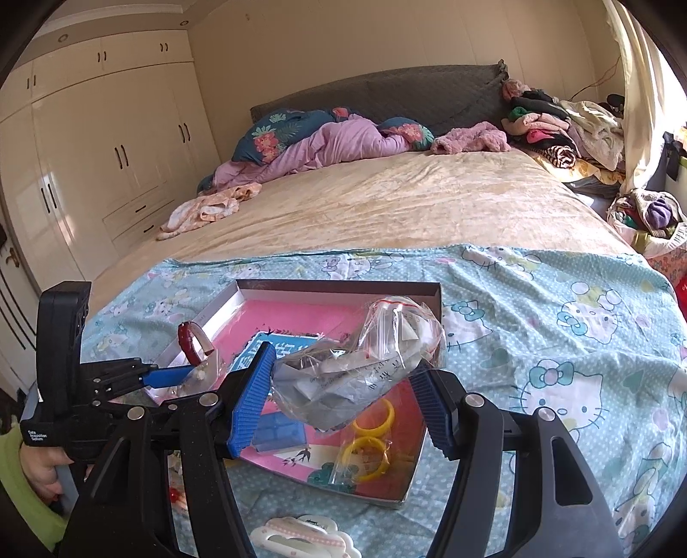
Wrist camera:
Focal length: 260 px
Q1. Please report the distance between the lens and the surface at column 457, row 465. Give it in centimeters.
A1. Around 14.5 cm.

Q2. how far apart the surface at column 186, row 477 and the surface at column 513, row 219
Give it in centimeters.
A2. Estimated: 59.6 cm.

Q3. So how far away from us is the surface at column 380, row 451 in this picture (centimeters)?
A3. I'd say 16.2 cm.

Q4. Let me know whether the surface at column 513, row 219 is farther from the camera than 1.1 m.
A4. No

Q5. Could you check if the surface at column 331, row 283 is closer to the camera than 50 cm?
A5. Yes

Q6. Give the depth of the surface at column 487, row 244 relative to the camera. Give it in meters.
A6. 0.390 m.

